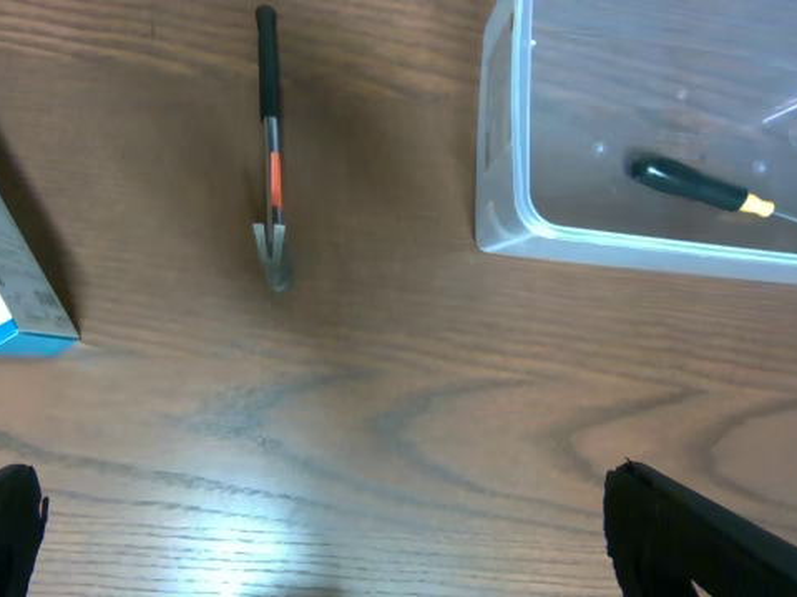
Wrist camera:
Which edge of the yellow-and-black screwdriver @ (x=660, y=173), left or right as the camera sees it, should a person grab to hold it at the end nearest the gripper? left
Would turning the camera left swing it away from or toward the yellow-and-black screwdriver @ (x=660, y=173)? away from
